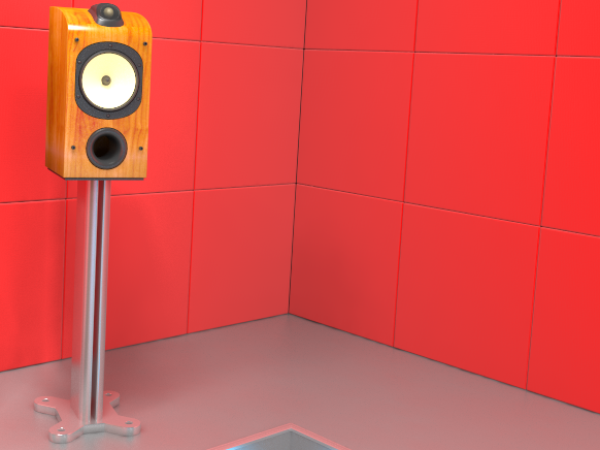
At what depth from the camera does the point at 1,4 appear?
8.06 feet

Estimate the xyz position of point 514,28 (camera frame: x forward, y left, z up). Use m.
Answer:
(2.76, -0.64, 0.59)

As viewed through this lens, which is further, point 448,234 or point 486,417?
point 448,234

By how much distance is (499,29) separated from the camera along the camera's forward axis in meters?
2.79

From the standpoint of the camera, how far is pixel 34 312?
2.70 meters

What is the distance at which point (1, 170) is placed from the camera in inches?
100

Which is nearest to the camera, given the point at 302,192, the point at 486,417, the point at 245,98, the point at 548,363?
the point at 486,417

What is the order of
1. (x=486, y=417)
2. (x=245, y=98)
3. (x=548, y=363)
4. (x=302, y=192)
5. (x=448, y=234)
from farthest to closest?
(x=302, y=192) → (x=245, y=98) → (x=448, y=234) → (x=548, y=363) → (x=486, y=417)

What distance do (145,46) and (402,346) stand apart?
1.49m

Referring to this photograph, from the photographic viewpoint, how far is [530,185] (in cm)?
277

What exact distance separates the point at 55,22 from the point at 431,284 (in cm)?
151

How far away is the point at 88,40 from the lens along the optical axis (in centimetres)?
207

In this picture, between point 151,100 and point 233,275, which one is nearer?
point 151,100

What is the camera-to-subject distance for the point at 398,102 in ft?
10.1

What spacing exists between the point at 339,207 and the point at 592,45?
3.49 feet

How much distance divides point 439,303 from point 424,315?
8cm

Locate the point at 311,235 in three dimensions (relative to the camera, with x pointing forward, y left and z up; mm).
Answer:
(3400, -42, -39)

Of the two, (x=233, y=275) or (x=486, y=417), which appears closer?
(x=486, y=417)

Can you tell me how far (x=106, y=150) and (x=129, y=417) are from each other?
0.70m

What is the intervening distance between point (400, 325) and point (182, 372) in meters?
0.79

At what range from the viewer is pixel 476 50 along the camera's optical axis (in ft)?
9.37

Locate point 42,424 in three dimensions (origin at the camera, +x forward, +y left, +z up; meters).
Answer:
(2.30, 0.65, -0.50)

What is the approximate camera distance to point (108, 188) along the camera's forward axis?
221cm
